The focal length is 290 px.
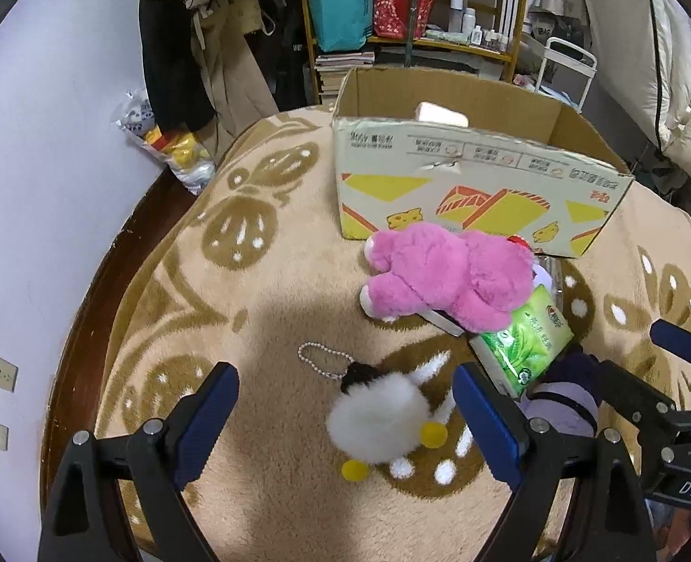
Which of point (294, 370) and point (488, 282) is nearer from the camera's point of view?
point (488, 282)

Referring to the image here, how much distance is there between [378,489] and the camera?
0.502 ft

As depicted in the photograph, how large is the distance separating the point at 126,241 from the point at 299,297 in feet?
3.208

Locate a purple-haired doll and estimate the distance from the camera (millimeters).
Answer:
[566, 393], 140 millimeters

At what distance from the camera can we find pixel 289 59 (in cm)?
79.0

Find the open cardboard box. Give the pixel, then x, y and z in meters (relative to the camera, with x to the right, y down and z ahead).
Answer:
(472, 186), at (0.087, -0.065, 0.179)

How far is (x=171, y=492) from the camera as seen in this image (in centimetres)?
4.3

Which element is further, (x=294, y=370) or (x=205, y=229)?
(x=205, y=229)

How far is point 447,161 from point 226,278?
0.688 feet

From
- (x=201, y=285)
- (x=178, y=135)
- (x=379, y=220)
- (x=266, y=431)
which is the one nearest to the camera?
(x=266, y=431)

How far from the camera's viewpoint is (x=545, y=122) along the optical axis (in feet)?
0.768

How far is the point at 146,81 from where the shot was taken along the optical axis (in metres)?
0.550

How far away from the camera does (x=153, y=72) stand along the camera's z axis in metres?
0.521

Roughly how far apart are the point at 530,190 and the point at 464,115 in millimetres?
139

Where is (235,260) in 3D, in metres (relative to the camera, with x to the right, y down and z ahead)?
(-0.105, -0.020, 0.263)

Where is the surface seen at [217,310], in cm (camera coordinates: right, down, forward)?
(-11.3, 2.6, 23.7)

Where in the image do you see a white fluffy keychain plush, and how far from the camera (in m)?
(376,424), 0.139 m

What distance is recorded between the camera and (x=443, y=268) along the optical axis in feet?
0.528

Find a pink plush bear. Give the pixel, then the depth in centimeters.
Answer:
(449,275), 16.0 centimeters

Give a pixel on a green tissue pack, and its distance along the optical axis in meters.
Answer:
[524,350], 0.164 meters

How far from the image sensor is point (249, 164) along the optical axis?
0.343m
